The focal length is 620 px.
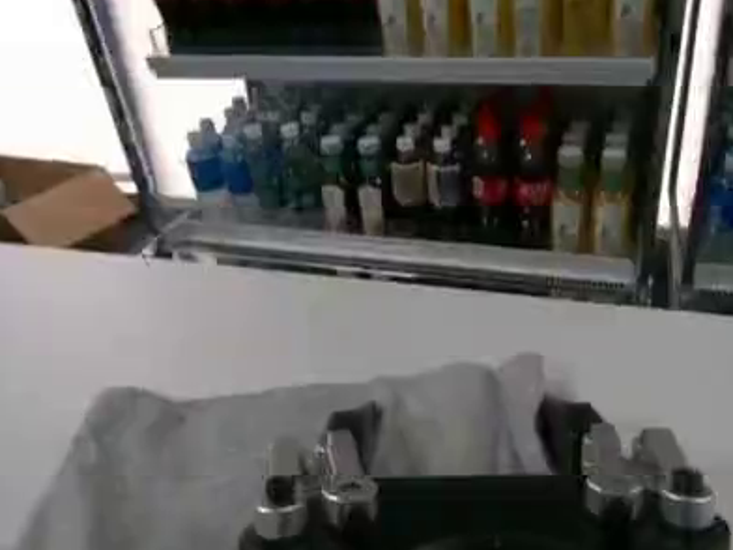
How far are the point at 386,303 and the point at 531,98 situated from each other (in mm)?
596

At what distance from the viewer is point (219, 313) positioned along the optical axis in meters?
0.502

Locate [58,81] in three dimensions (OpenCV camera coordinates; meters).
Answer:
(-1.008, -0.638, 2.207)

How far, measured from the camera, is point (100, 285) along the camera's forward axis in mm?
559

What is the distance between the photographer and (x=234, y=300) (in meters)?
0.514

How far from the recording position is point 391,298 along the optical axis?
0.488 m

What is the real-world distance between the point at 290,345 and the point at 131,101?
938 mm

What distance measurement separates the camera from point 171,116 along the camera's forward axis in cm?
199.7

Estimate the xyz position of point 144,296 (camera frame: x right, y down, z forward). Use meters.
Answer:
(-0.180, 0.018, 0.537)

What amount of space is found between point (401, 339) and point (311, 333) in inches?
2.69

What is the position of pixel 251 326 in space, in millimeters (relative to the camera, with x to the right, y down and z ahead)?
(-85, 39, 483)

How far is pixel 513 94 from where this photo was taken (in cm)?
95.5

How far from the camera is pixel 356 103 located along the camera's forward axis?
1.082 m

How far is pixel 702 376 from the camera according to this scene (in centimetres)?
37.5

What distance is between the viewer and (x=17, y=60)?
7.283 ft
